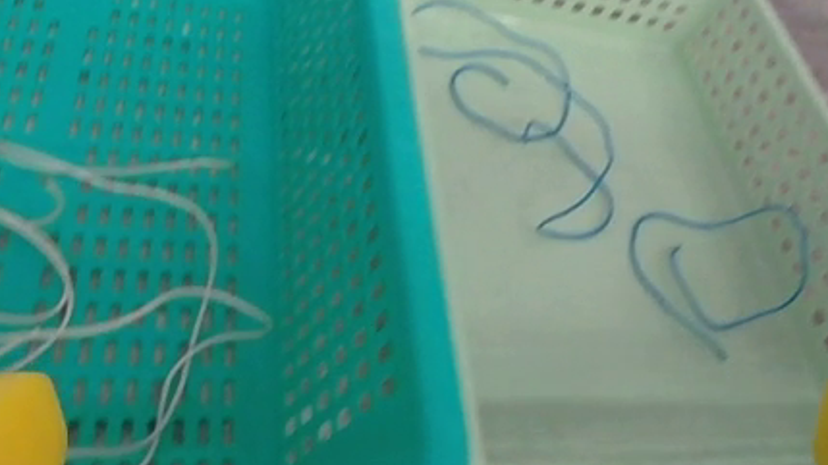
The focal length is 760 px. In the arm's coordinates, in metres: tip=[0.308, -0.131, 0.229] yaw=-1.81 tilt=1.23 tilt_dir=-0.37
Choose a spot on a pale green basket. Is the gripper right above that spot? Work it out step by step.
Pale green basket: pixel (607, 419)
Spot straight below the gripper: below the picture
Error right in the picture ~ 0.159 m
Error up in the picture ~ 0.104 m
Picture right, in the arm's axes = (cos(yaw), sin(yaw)) = (cos(-1.81), sin(-1.81)) = (-0.237, -0.972)
Picture up, in the arm's axes = (-sin(yaw), cos(yaw)) = (0.972, -0.237)
Move = error right * picture right + error up * picture up = 0.159 * (-0.237, -0.972) + 0.104 * (0.972, -0.237) = (0.063, -0.179) m
New position = tip + move = (0.308, -0.131) + (0.063, -0.179) = (0.371, -0.310) m
Distance to move = sqrt(0.063**2 + (-0.179)**2) = 0.190 m
Lined up (within 0.02 m)? 0.190 >= 0.02, so no
